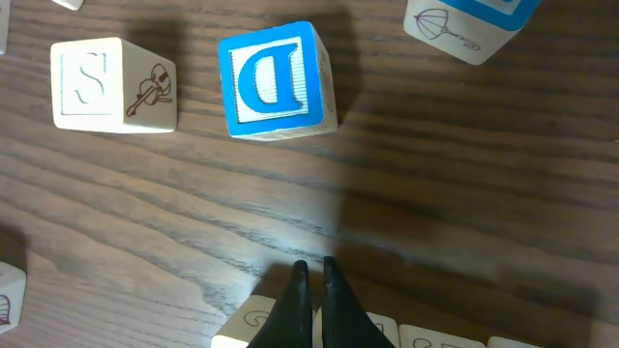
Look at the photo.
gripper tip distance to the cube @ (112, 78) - 93 mm
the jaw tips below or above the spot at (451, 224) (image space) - below
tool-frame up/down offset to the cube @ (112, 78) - up by 56 mm
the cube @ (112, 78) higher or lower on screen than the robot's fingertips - higher
